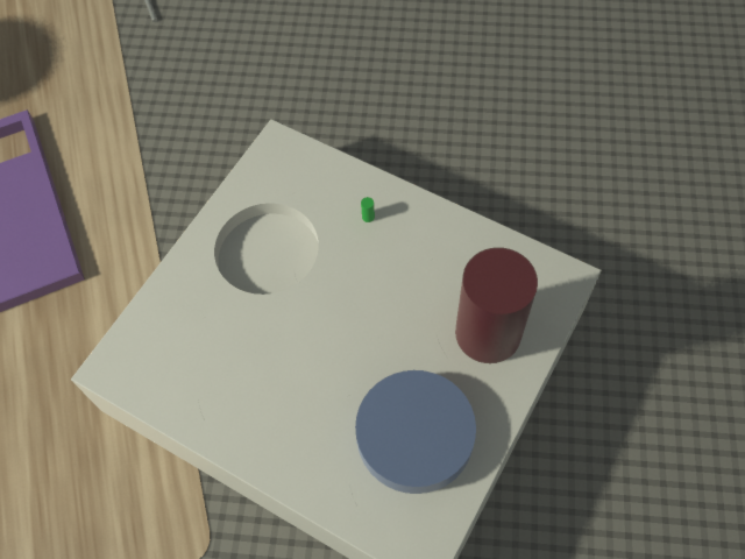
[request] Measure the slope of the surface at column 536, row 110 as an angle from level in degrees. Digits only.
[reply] 0
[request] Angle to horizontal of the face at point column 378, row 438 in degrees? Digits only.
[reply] 0
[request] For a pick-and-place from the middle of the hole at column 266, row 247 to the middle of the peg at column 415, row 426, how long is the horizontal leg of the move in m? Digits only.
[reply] 0.120
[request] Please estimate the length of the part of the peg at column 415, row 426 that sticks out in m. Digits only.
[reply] 0.012
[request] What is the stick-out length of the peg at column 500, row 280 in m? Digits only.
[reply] 0.054
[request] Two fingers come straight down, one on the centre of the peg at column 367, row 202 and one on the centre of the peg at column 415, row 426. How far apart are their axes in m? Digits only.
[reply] 0.115
